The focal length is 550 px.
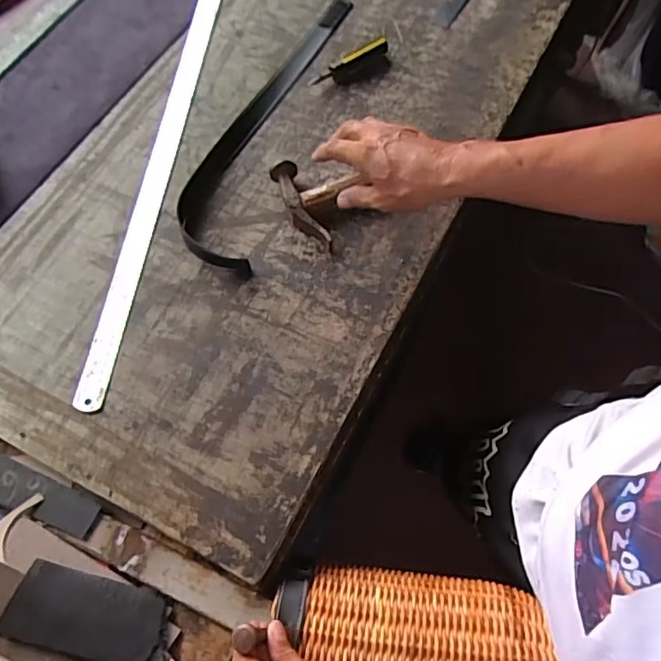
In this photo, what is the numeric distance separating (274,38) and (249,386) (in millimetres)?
513

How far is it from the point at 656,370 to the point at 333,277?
1.084 ft

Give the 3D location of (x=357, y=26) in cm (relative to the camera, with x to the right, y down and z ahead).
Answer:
(3.8, -41.4, 77.9)

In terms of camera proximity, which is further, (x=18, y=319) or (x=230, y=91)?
(x=230, y=91)

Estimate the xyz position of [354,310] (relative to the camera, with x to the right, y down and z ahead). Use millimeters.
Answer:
(26, -20, 590)

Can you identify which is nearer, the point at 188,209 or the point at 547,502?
the point at 547,502

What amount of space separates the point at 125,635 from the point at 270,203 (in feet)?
1.55

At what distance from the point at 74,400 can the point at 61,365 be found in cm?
4.5

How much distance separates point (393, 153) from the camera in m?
0.50

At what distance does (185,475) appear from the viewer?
0.51 metres

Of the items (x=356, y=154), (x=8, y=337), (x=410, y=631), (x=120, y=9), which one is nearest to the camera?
(x=410, y=631)

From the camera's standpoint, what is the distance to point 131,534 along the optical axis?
507 mm

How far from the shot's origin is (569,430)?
51.1cm

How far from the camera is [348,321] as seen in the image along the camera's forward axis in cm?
58.4

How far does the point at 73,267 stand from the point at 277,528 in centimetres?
37.2

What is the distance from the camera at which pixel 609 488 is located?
1.093 ft

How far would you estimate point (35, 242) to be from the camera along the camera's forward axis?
2.105 ft

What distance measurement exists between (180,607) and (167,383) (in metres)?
0.21

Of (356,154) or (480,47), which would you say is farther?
(480,47)

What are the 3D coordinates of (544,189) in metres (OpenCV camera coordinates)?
(0.177, -0.116, 0.458)

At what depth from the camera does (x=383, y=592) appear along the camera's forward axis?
1.607ft

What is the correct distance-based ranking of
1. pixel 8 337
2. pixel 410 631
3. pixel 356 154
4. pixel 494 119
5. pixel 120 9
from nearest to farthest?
pixel 410 631 → pixel 356 154 → pixel 8 337 → pixel 494 119 → pixel 120 9

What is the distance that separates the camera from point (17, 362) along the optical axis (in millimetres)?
575
